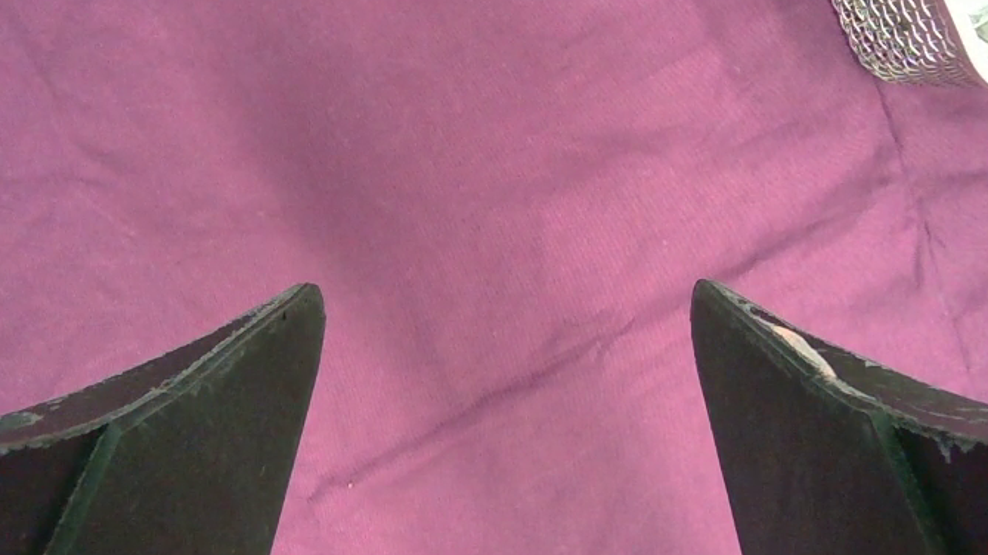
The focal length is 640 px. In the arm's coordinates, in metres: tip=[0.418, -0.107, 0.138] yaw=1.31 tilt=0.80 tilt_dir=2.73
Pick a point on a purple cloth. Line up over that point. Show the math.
Purple cloth: pixel (473, 92)
Where the gripper would land: (461, 234)
Error right in the image: about 0.005 m
Error up in the image: about 0.059 m
Image right, in the arm's axes = (cos(yaw), sin(yaw)) = (cos(1.31), sin(1.31)) = (0.258, 0.966)
Image up, in the arm's axes = (-sin(yaw), cos(yaw)) = (-0.966, 0.258)
Move = error right * image right + error up * image up = 0.005 * (0.258, 0.966) + 0.059 * (-0.966, 0.258) = (-0.056, 0.020) m
Target = tip + move = (0.418, -0.107) + (-0.056, 0.020) = (0.362, -0.087) m
Distance to move = sqrt((-0.056)^2 + 0.020^2) = 0.059 m
Lined up to begin with (within 0.02 m)? 0.059 >= 0.02, so no
